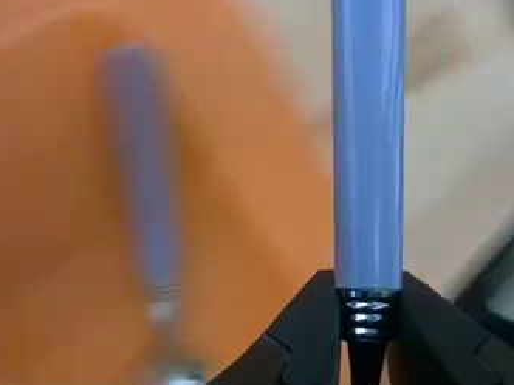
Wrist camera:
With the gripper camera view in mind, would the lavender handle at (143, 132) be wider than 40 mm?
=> No
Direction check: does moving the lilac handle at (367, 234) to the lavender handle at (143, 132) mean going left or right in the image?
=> Left
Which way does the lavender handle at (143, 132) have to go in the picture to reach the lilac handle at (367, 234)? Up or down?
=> Down
